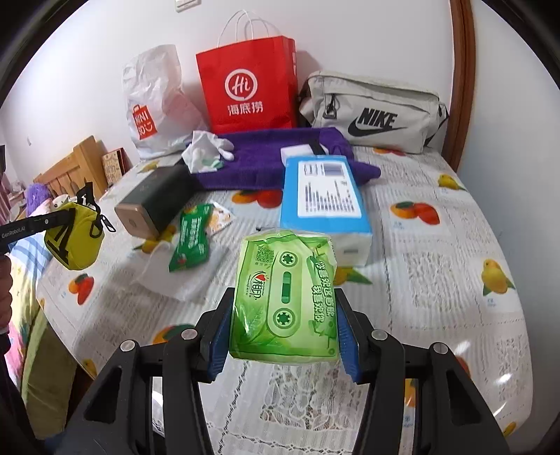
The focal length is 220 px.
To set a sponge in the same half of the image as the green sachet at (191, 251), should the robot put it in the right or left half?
Left.
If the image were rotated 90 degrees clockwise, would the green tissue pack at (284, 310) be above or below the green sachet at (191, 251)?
Below.
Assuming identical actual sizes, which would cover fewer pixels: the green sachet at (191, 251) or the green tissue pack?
The green sachet.
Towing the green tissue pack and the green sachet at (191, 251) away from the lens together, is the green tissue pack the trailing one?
Yes.
